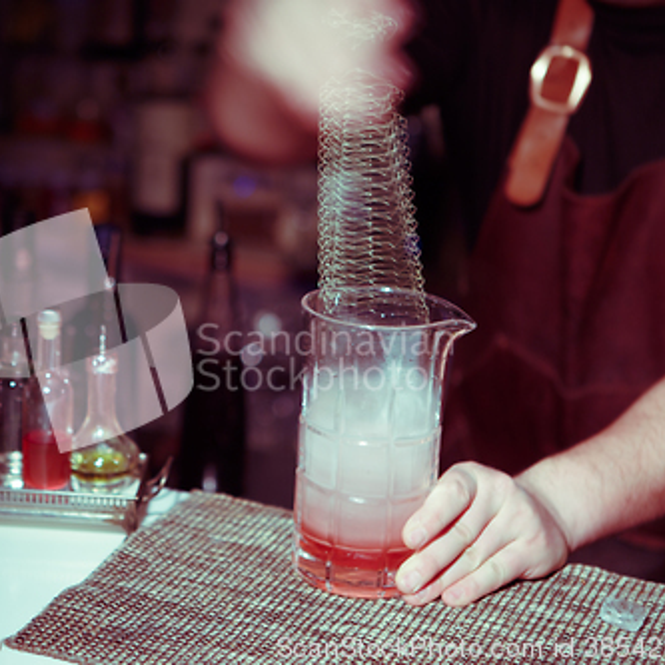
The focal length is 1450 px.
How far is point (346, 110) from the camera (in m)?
0.772
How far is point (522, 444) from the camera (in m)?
1.207
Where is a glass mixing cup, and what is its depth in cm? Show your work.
Pixel: (366, 432)
Edges: (342, 592), (390, 288)
Size in pixels = √((390 − 342)² + (592 − 288)²) = 308 px
Physical size ≈ 16.5 cm
Distance = focal length × physical size / size in pixels = 1450 × 16.5 / 308 = 77.7 cm
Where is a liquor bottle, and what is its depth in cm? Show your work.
Pixel: (216, 388)
Edges: (210, 490), (220, 224)
Size in pixels = √((220 − 210)² + (490 − 224)²) = 266 px
Physical size ≈ 19.3 cm
Distance = focal length × physical size / size in pixels = 1450 × 19.3 / 266 = 105.2 cm
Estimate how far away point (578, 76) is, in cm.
112.6
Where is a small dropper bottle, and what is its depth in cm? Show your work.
Pixel: (102, 430)
Edges: (102, 326), (102, 490)
Size in pixels = 490 − 326 = 164 px
Physical size ≈ 10.0 cm
Distance = focal length × physical size / size in pixels = 1450 × 10.0 / 164 = 88.4 cm
